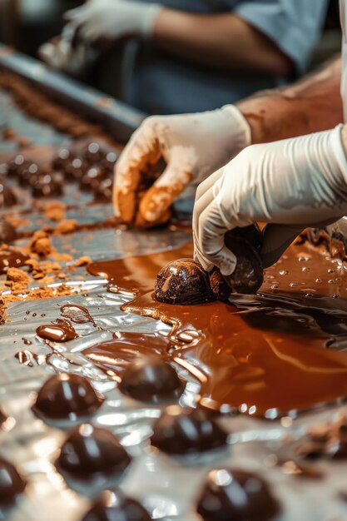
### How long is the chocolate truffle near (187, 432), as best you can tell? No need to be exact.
4 cm

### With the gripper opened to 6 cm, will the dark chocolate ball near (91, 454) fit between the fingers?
Yes

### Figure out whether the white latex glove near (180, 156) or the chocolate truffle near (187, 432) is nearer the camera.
The chocolate truffle

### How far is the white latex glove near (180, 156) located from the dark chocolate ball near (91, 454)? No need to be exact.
37 cm

